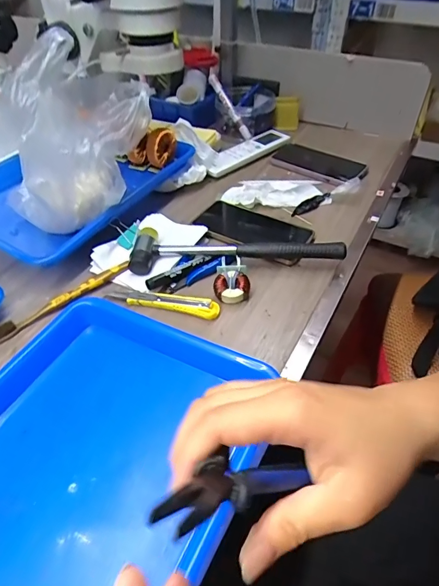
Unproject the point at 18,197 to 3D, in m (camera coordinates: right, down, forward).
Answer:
(-0.248, -0.117, 0.491)

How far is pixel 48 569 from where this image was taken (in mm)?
288

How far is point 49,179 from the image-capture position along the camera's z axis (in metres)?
0.440

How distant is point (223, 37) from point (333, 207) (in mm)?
458

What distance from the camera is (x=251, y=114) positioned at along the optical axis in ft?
2.401

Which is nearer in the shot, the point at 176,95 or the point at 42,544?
the point at 42,544

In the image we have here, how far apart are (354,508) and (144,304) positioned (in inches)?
13.35

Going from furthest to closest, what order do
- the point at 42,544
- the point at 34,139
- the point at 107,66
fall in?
the point at 107,66, the point at 34,139, the point at 42,544

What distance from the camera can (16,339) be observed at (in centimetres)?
44.1

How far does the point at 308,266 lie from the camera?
50.4 cm

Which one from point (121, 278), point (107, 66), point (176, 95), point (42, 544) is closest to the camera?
point (42, 544)

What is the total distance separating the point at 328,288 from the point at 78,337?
30.1 centimetres

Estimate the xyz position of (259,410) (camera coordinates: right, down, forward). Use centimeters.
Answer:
(1.8, 5.3, 17.8)

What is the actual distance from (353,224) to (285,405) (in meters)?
0.455

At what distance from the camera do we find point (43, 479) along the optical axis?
0.330m

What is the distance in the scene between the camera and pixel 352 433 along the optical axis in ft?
0.570

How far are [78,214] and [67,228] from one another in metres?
0.026

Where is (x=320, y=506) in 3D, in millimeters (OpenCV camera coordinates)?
(44, 93, 171)

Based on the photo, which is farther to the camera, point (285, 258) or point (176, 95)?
point (176, 95)

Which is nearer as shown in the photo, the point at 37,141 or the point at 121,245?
the point at 37,141

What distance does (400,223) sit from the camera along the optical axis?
147.4 centimetres

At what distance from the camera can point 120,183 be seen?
1.678ft

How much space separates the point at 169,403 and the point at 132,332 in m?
0.092
